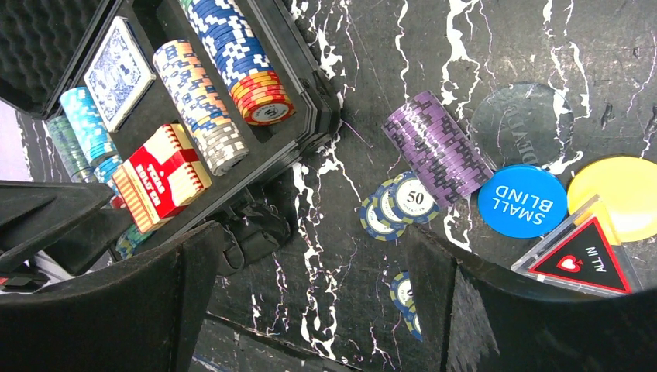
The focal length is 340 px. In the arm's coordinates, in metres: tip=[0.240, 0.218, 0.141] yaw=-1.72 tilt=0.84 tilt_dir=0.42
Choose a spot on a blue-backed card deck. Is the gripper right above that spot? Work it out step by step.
Blue-backed card deck: at (119, 77)
Going straight down, the gripper lands at: (398, 186)
Error right in the picture ≈ -0.250 m
Error up in the picture ≈ 0.089 m
Picture right, in the arm's axes = (cos(yaw), sin(yaw)) = (cos(-1.72), sin(-1.72)) = (-0.149, -0.989)
Picture up, in the arm's axes = (-sin(yaw), cos(yaw)) = (0.989, -0.149)
Move = error right × picture right + error up × picture up = -0.250 × (-0.149, -0.989) + 0.089 × (0.989, -0.149) = (0.125, 0.234) m
New position = tip + move = (0.240, 0.218) + (0.125, 0.234) = (0.365, 0.452) m
Distance to move = √(0.125² + 0.234²) = 0.265 m
Lined up (within 0.02 m)? 0.265 ≥ 0.02, so no
